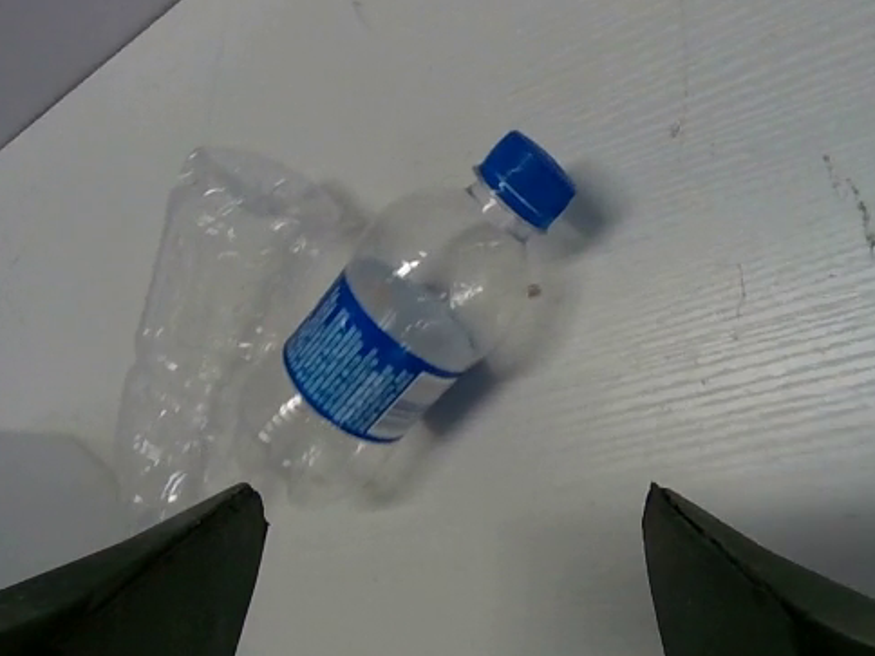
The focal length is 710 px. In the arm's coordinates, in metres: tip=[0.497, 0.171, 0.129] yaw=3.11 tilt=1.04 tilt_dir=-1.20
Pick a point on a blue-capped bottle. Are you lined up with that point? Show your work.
Blue-capped bottle: pixel (395, 344)
Going straight down, the gripper lands at: (648, 485)
Offset right in the picture ≈ -0.065 m
Offset up in the picture ≈ 0.046 m
Picture right, in the arm's axes = (cos(yaw), sin(yaw)) = (cos(3.11), sin(3.11)) = (-1.000, 0.032)
Picture up, in the arm's axes = (-sin(yaw), cos(yaw)) = (-0.032, -1.000)
Move = offset right × picture right + offset up × picture up = -0.065 × (-1.000, 0.032) + 0.046 × (-0.032, -1.000) = (0.064, -0.048) m
Target = tip + move = (0.497, 0.171) + (0.064, -0.048) = (0.561, 0.123) m
Distance to move = √(0.064² + (-0.048)²) = 0.080 m
Lined up (within 0.02 m)? 0.080 ≥ 0.02, so no
